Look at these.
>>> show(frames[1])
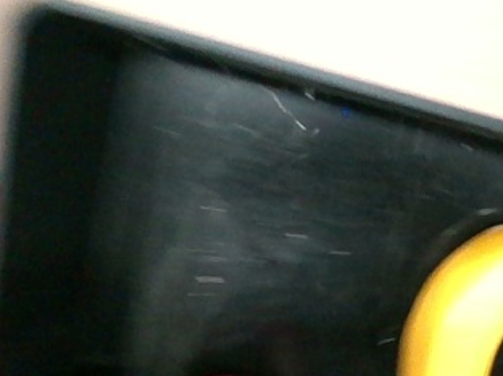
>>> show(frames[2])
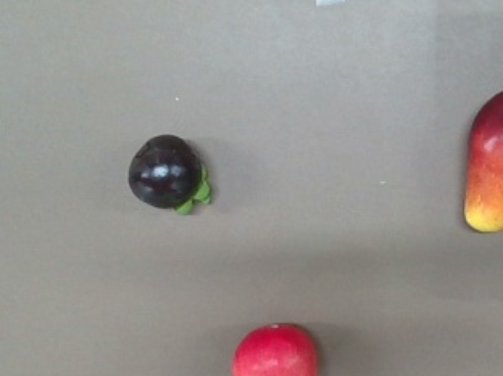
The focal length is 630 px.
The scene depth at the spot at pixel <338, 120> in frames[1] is 0.281m.
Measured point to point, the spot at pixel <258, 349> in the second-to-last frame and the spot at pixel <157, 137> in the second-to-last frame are 0.114m apart.
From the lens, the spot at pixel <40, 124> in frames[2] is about 0.599m away.
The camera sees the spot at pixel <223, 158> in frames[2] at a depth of 0.573m.
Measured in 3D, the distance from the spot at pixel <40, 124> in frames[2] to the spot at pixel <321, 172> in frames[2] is 0.256m.
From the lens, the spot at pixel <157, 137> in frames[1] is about 0.297m away.
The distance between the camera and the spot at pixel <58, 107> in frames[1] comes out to 0.252m.
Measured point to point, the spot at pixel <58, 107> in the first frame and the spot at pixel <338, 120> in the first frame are 0.115m apart.
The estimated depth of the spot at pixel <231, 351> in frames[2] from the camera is 0.597m.
